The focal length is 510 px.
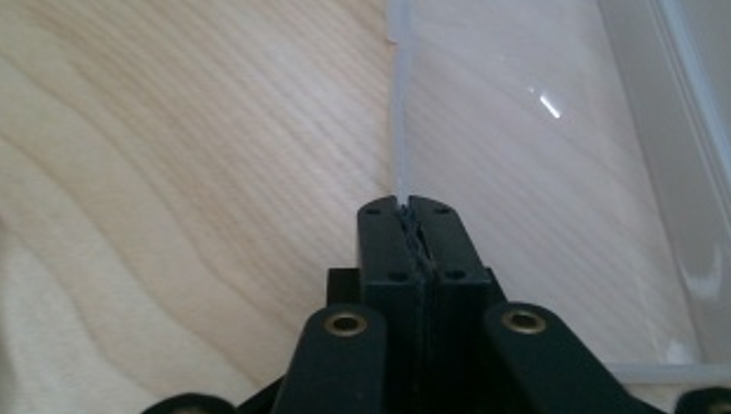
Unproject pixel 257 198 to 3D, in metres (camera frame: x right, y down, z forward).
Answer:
(-0.026, -0.002, 0.123)

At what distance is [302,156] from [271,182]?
11mm

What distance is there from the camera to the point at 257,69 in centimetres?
14.1

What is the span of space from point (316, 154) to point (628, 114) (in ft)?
0.277

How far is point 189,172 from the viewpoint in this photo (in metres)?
0.125

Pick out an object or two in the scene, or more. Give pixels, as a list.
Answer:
- clear plastic box [567,156]

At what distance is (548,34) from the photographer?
6.13 inches

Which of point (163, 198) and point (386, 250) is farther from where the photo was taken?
point (163, 198)

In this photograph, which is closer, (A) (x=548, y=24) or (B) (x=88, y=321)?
(B) (x=88, y=321)

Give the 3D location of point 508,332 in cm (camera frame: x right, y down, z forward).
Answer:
(1.9, 1.6, 6.7)

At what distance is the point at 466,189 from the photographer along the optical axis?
0.424 feet

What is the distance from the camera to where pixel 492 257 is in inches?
4.78

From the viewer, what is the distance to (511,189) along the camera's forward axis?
0.427 ft

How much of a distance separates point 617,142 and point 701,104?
2.4cm

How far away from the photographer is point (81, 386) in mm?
102

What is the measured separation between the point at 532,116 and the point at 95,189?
114 millimetres

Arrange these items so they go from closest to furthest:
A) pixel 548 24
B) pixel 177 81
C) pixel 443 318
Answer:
pixel 443 318 → pixel 177 81 → pixel 548 24

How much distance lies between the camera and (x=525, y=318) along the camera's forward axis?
71 mm
